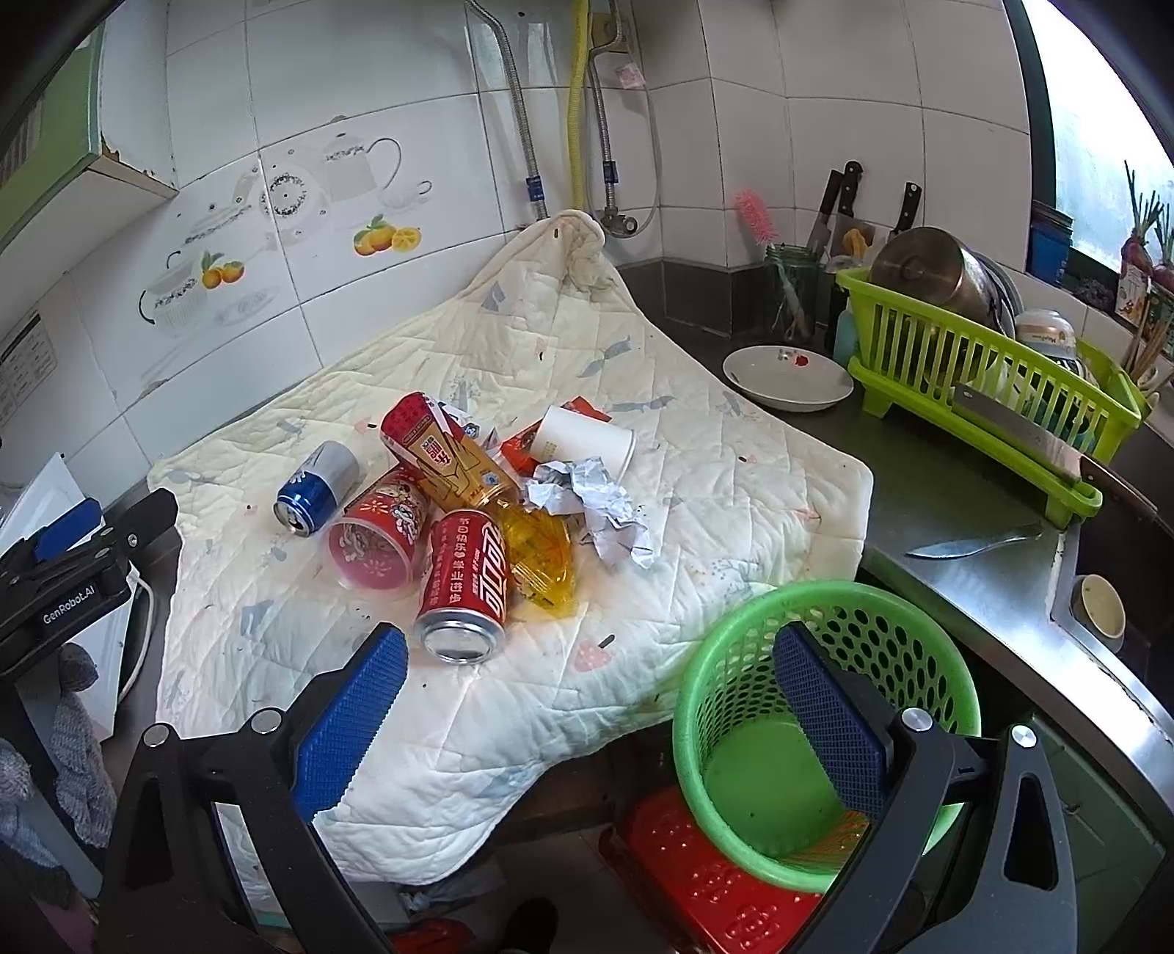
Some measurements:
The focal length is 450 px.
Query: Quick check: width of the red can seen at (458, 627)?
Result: approximately 56mm
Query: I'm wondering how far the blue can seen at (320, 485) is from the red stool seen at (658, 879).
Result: approximately 595mm
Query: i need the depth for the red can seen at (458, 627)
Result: approximately 278mm
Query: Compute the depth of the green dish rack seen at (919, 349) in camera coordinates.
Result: approximately 398mm
